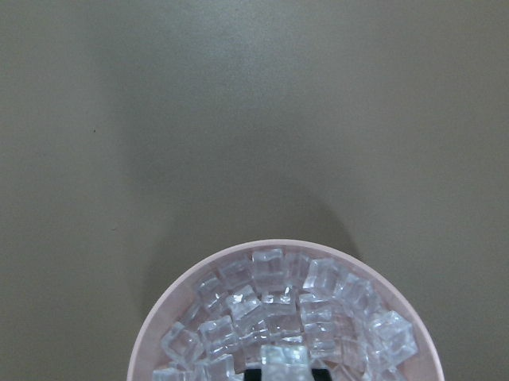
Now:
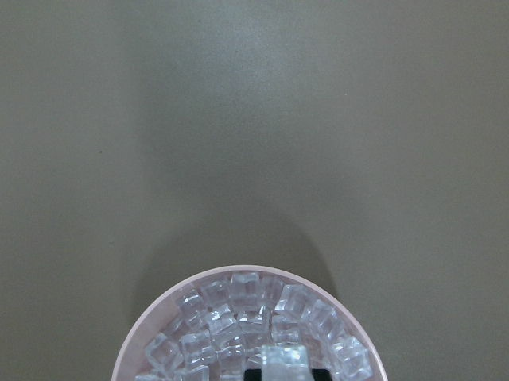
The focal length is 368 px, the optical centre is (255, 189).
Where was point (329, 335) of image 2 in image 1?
[366, 311]
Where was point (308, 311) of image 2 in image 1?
[341, 287]
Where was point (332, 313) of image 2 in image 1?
[367, 287]
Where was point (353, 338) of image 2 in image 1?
[392, 313]
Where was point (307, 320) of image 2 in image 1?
[339, 296]
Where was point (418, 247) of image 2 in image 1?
[451, 210]
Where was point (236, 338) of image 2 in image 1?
[261, 322]
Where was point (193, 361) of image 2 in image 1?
[215, 350]
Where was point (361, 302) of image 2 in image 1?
[392, 274]
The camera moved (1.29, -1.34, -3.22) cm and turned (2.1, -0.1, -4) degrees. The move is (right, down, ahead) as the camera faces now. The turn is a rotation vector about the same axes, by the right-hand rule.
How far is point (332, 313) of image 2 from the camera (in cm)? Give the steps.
In image 1: (367, 287)
Lens distortion: small
Corrected for the turn = (367, 287) rotated by (-2.1, 0.1, 4) degrees = (361, 309)
Shift in x = 361 − 332 = 29 px
Pixels from centre = 361 − 255 = 106 px
Depth = (focal length × move right − pixels from centre × move ahead) / shift = (368 × 1.29 − 106 × (-3.22)) / 29 = (474.72 − (-341.32)) / 29 = 816.04 / 29 = 28.1 cm
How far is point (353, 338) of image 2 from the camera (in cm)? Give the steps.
In image 1: (392, 313)
Lens distortion: small
Corrected for the turn = (392, 313) rotated by (-2.1, 0.1, 4) degrees = (385, 338)
Shift in x = 385 − 353 = 32 px
Pixels from centre = 385 − 255 = 130 px
Depth = (focal length × move right − pixels from centre × move ahead) / shift = (368 × 1.29 − 130 × (-3.22)) / 32 = (474.72 − (-418.6)) / 32 = 893.32 / 32 = 27.9 cm
